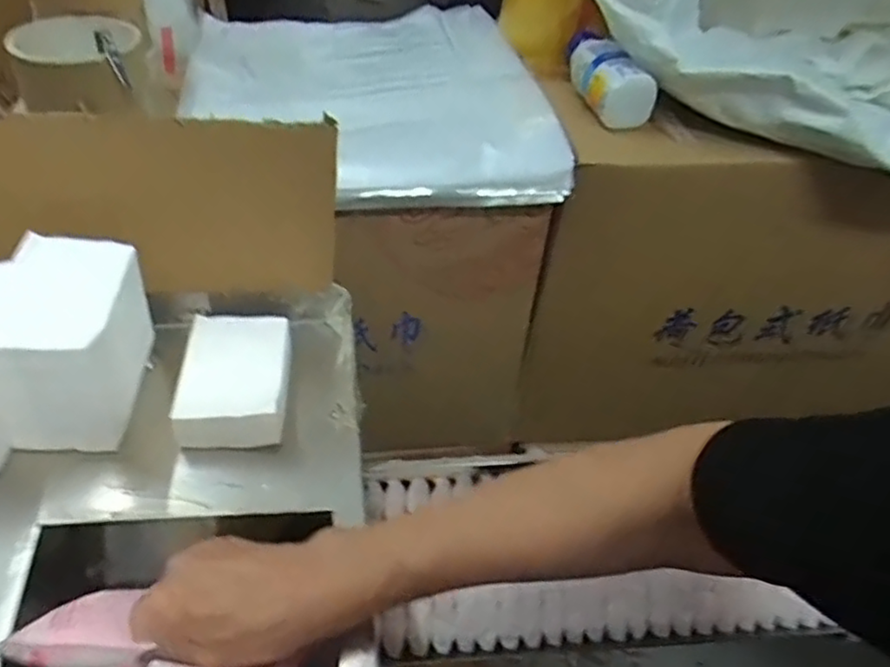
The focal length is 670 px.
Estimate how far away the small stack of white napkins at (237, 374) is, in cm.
46.7
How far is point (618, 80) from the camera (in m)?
0.617
